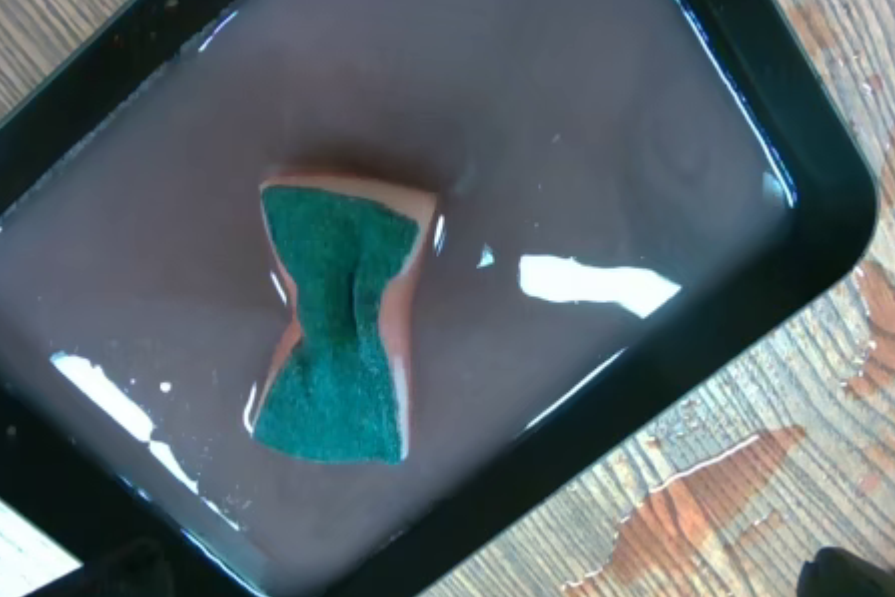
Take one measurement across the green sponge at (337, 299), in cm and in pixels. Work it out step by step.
Physical size ≈ 9.0 cm
Opposite edges: (332, 461), (341, 195)
Size in the image = √((341 - 332)² + (461 - 195)²) = 266 px
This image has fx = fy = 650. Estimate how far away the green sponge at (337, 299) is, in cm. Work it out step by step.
Distance from the camera = focal length · physical size / size in the image = 650 · 9.0 / 266 = 22.0 cm
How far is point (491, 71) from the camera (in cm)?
20.9
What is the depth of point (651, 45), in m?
0.211
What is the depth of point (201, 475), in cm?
24.2
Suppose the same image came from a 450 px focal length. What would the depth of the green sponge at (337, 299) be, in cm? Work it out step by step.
Distance from the camera = focal length · physical size / size in the image = 450 · 9.0 / 266 = 15.2 cm
